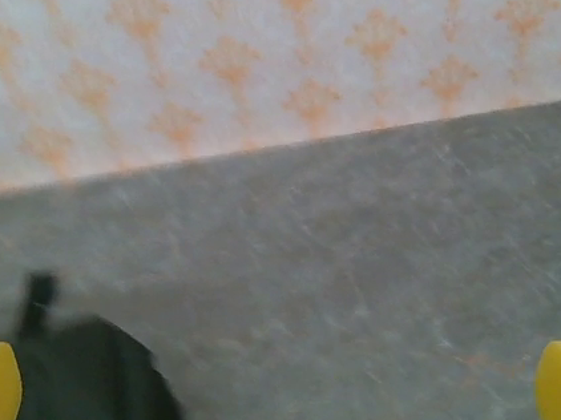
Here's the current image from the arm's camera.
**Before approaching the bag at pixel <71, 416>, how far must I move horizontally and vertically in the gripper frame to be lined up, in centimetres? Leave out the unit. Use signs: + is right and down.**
-10.2, 14.9

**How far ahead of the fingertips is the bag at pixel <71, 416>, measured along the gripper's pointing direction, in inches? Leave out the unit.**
4.3

